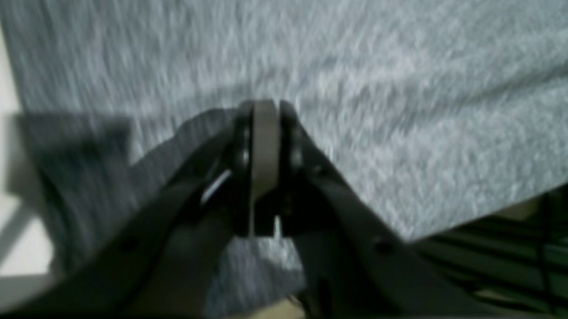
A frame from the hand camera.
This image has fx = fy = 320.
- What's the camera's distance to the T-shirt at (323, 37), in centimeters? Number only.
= 16.8
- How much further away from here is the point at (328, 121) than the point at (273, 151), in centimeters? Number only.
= 6.8
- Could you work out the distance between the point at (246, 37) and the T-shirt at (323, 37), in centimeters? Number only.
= 4.1
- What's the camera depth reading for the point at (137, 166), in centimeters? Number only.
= 14.2
